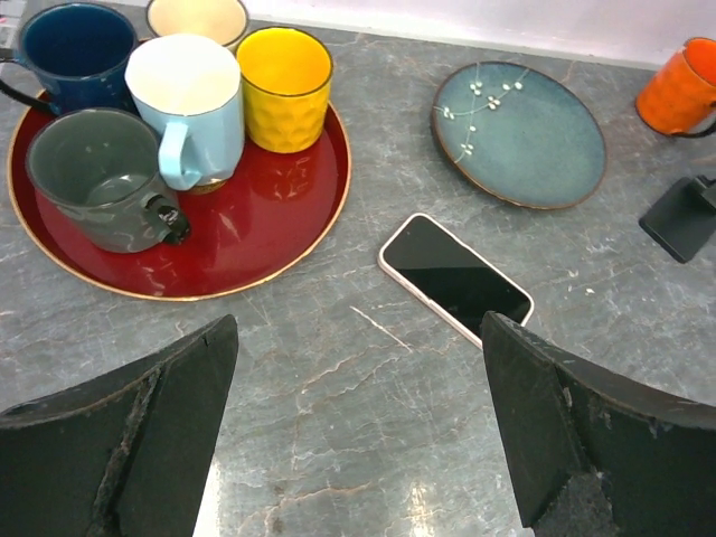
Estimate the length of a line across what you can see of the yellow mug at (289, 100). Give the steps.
Real size ≈ 11.2 cm
Edges: (280, 28), (296, 151)
Size in the image = √((296 - 280)² + (151 - 28)²) = 124 px
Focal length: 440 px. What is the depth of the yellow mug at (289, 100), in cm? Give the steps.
Distance from the camera = focal length × real size / size in the image = 440 × 11.2 / 124 = 39.7 cm
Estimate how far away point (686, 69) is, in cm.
51.5
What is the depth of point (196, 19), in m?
0.396
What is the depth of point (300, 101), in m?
0.383
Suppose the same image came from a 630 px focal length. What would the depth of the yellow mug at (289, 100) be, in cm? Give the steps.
Distance from the camera = focal length × real size / size in the image = 630 × 11.2 / 124 = 56.9 cm
